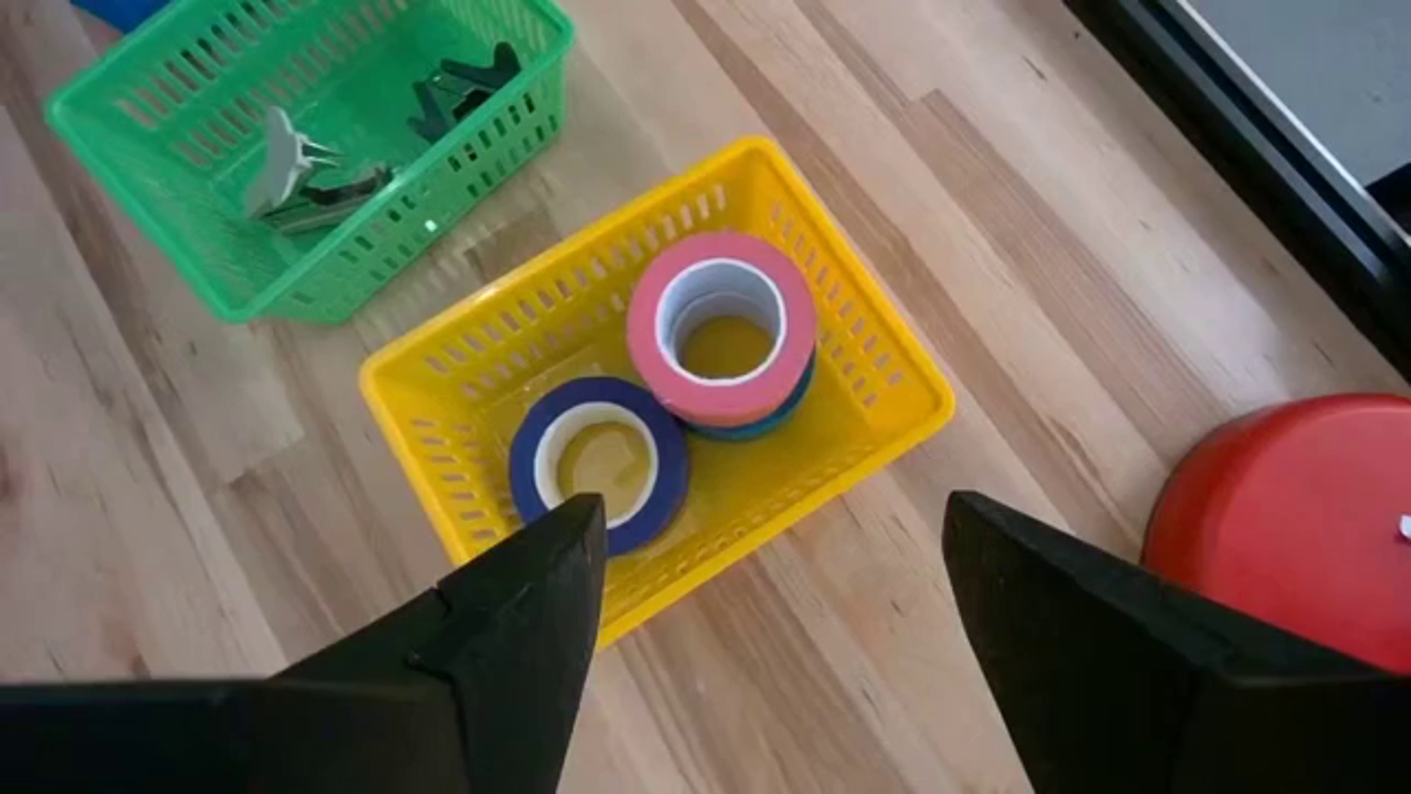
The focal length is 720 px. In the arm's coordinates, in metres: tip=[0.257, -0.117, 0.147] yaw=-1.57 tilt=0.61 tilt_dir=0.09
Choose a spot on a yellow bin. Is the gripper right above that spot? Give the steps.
Yellow bin: pixel (905, 376)
Where the gripper would land: (770, 555)
Offset right in the picture ~ 0.043 m
Offset up in the picture ~ 0.055 m
Picture right, in the arm's axes = (cos(yaw), sin(yaw)) = (cos(-1.57), sin(-1.57)) = (0.001, -1.000)
Picture up, in the arm's axes = (-sin(yaw), cos(yaw)) = (1.000, 0.001)
Move = offset right * picture right + offset up * picture up = 0.043 * (0.001, -1.000) + 0.055 * (1.000, 0.001) = (0.055, -0.043) m
Goal = tip + move = (0.257, -0.117) + (0.055, -0.043) = (0.312, -0.160) m
Distance to move = sqrt(0.055**2 + (-0.043)**2) = 0.070 m
Lined up (within 0.02 m)? 0.070 >= 0.02, so no
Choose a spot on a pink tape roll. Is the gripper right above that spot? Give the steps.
Pink tape roll: pixel (722, 331)
Where the gripper would land: (770, 555)
Offset right in the picture ~ -0.017 m
Offset up in the picture ~ 0.084 m
Picture right, in the arm's axes = (cos(yaw), sin(yaw)) = (cos(-1.57), sin(-1.57)) = (0.001, -1.000)
Picture up, in the arm's axes = (-sin(yaw), cos(yaw)) = (1.000, 0.001)
Move = offset right * picture right + offset up * picture up = -0.017 * (0.001, -1.000) + 0.084 * (1.000, 0.001) = (0.084, 0.017) m
Goal = tip + move = (0.257, -0.117) + (0.084, 0.017) = (0.341, -0.100) m
Distance to move = sqrt(0.084**2 + 0.017**2) = 0.086 m
Lined up (within 0.02 m)? 0.086 >= 0.02, so no
